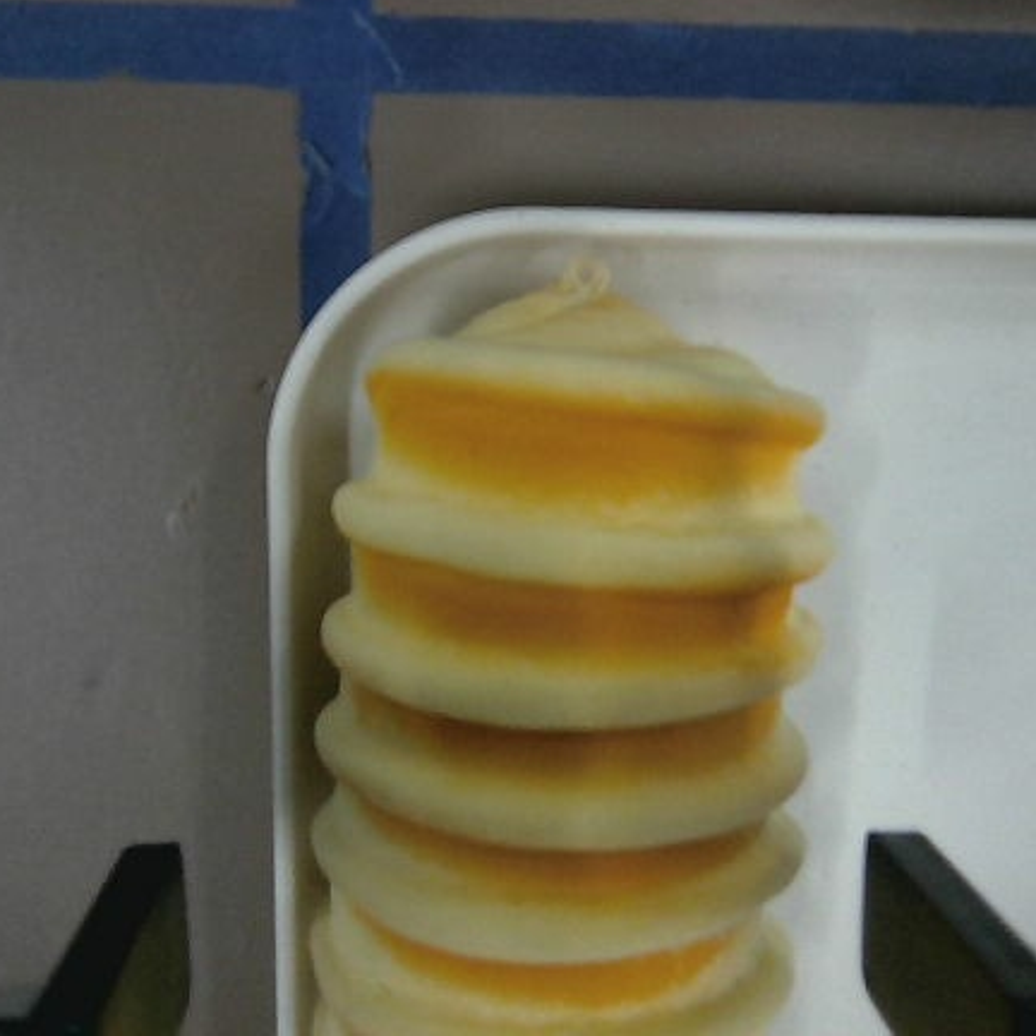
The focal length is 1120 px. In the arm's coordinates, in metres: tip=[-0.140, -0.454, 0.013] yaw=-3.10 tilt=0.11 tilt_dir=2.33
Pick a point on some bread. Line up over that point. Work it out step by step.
Bread: pixel (574, 653)
Going straight down, the gripper lands at: (516, 862)
Error right in the image ~ 0.004 m
Error up in the image ~ 0.041 m
Image right, in the arm's axes = (cos(yaw), sin(yaw)) = (cos(-3.10), sin(-3.10)) = (-0.999, -0.042)
Image up, in the arm's axes = (-sin(yaw), cos(yaw)) = (0.042, -0.999)
Move = error right * image right + error up * image up = 0.004 * (-0.999, -0.042) + 0.041 * (0.042, -0.999) = (-0.002, -0.041) m
New position = tip + move = (-0.140, -0.454) + (-0.002, -0.041) = (-0.142, -0.495) m
Length of the move = sqrt((-0.002)**2 + (-0.041)**2) = 0.041 m
Lined up already (within 0.02 m)? 0.041 >= 0.02, so no
